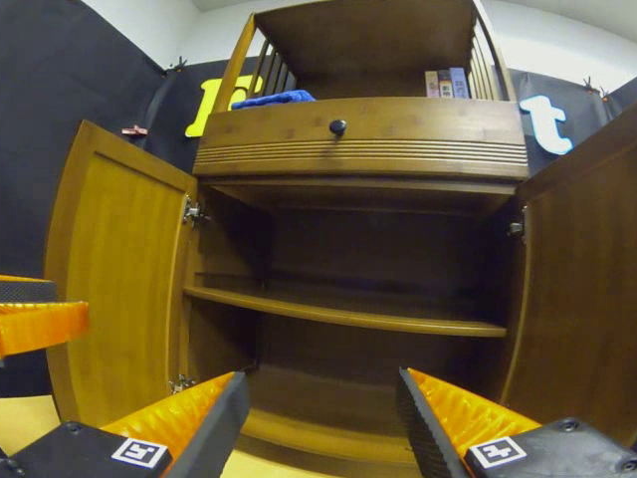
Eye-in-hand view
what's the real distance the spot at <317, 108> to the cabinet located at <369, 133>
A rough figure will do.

115 mm.

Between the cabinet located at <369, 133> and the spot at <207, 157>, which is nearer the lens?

The cabinet located at <369, 133>.

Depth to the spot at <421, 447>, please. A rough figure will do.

90 mm.

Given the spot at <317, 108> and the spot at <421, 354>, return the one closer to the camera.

The spot at <317, 108>.

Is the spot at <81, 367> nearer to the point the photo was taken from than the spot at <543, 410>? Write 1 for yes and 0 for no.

0

